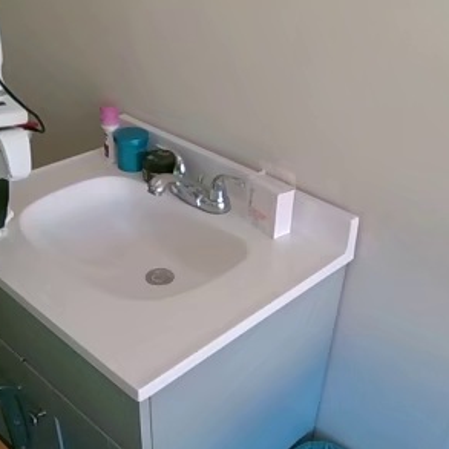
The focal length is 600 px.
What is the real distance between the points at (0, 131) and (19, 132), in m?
0.028
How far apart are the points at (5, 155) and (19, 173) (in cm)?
3.5
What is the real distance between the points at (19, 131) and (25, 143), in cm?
2.0
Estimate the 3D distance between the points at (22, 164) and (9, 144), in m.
0.035
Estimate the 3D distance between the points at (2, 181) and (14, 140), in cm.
8.6
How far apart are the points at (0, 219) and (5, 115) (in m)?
0.183
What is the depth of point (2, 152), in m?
0.888
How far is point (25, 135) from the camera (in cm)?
90.9
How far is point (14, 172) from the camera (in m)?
0.903
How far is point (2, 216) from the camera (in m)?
0.984
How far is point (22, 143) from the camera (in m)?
0.904
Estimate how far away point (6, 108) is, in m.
0.897
